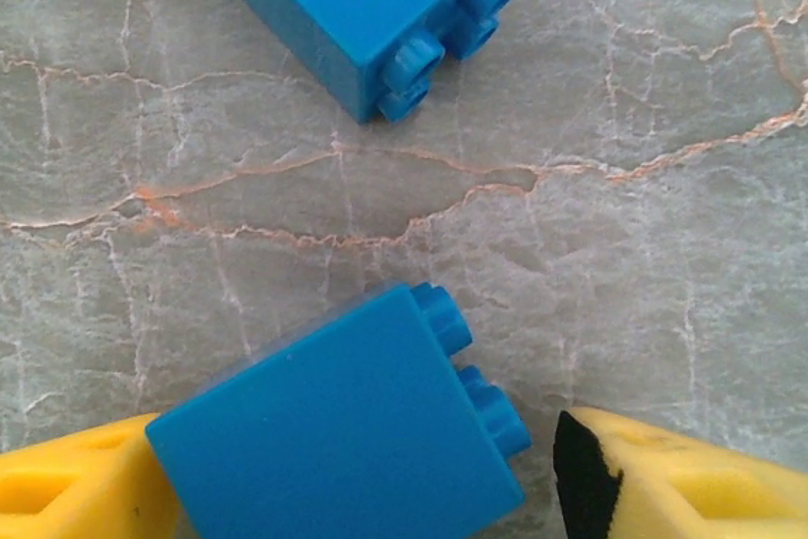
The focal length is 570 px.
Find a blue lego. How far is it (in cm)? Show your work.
Position in the image: (345, 457)
Edges: (202, 537), (484, 378)
Apparent size = sqrt((484 - 202)^2 + (537 - 378)^2) = 324 px
Physical size ≈ 4.3 cm
Distance from the camera = focal length * physical size / apparent size = 570 * 4.3 / 324 = 7.6 cm
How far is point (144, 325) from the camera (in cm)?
10.4
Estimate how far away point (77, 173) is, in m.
0.105
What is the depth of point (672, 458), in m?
0.072
